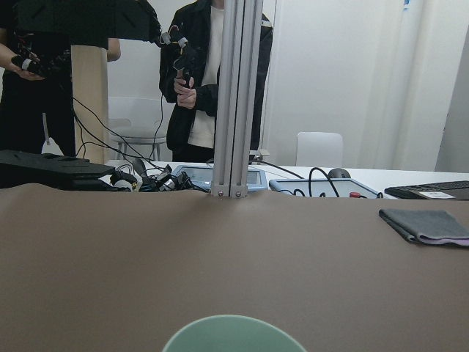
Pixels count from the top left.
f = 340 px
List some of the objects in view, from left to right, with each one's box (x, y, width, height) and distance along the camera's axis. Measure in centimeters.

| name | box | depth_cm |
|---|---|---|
| light green cup | [163, 315, 143, 37] | 20.3 |
| aluminum post | [211, 0, 52, 197] | 55.5 |
| white chair | [295, 132, 48, 35] | 220.4 |
| black computer mouse | [328, 168, 23, 10] | 122.2 |
| gray cloth | [379, 209, 90, 37] | 54.1 |

